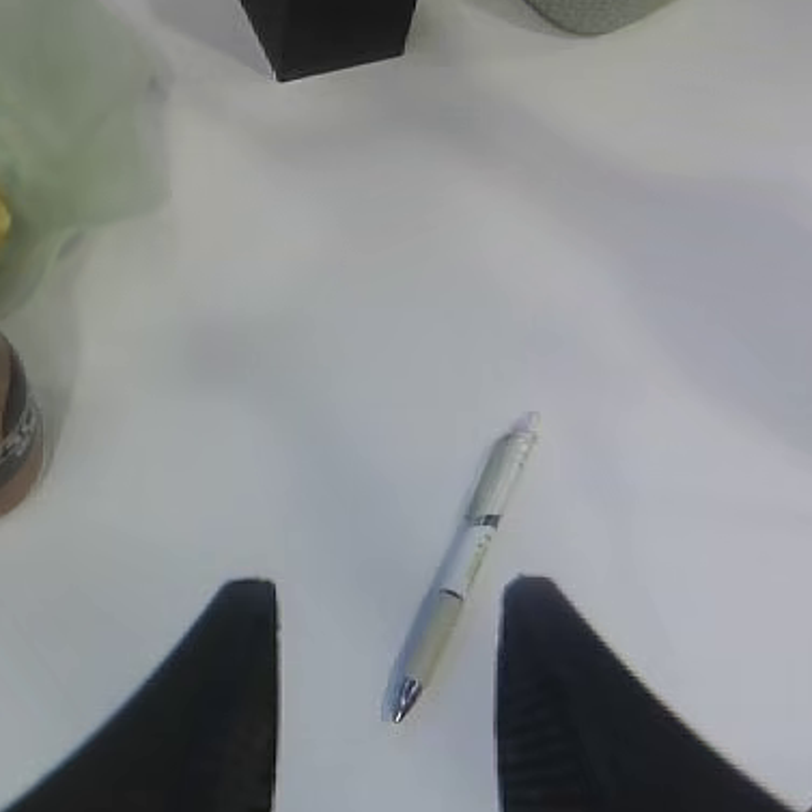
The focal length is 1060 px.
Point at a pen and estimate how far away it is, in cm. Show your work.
Pixel: (511, 453)
Endpoints: (394, 717), (528, 414)
Apparent span = sqrt((528 - 394)**2 + (717 - 414)**2) = 331 px
Real span ~ 14.8 cm
Distance from the camera = focal length * real span / apparent span = 1060 * 14.8 / 331 = 47.4 cm
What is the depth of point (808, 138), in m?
0.585
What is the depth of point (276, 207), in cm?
51.2
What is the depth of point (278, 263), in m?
0.498
